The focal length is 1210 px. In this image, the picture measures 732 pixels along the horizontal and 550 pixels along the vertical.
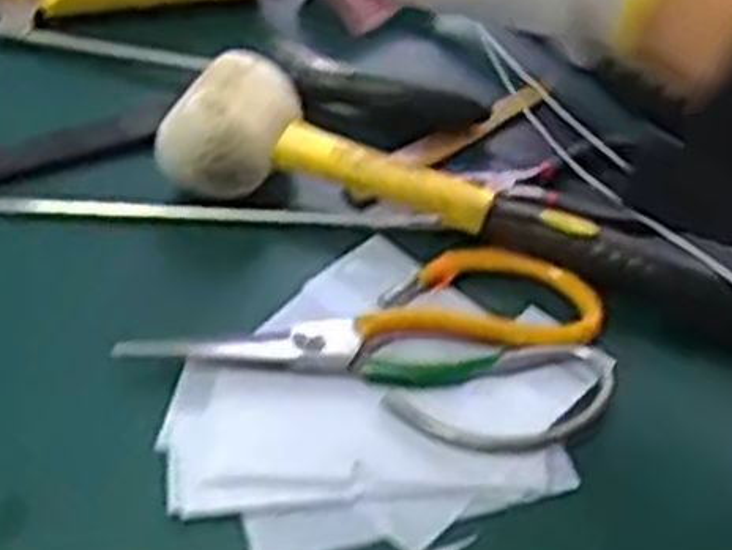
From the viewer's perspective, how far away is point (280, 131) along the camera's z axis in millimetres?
537

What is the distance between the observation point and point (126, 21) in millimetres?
637

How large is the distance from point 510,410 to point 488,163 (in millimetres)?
156

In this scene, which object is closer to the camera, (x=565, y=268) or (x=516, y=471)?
(x=516, y=471)

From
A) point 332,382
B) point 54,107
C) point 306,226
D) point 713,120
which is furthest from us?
point 54,107

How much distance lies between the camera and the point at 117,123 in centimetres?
57.7

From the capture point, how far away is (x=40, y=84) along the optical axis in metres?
0.610

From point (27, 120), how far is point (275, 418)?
22.3 cm

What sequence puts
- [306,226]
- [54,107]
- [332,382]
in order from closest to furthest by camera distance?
[332,382] < [306,226] < [54,107]

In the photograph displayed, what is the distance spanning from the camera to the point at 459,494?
44.6 cm

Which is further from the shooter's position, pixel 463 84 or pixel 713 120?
pixel 463 84

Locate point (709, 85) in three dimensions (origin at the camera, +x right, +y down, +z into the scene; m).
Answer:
(0.117, -0.064, 0.402)

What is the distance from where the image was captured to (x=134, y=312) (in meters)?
0.498

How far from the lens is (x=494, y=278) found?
515mm

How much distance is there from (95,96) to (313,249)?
150 millimetres

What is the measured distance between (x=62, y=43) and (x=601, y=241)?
0.301 meters

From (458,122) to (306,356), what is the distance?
0.546 ft

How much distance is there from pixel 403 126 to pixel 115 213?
14.8 centimetres

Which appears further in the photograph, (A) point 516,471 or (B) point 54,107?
(B) point 54,107

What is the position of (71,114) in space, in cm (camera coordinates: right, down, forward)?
(-14.0, -7.7, 58.8)

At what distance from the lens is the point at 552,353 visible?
484mm

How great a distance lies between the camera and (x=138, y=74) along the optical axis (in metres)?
0.609

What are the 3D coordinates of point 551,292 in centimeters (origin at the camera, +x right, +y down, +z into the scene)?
(7.8, 0.7, 50.9)
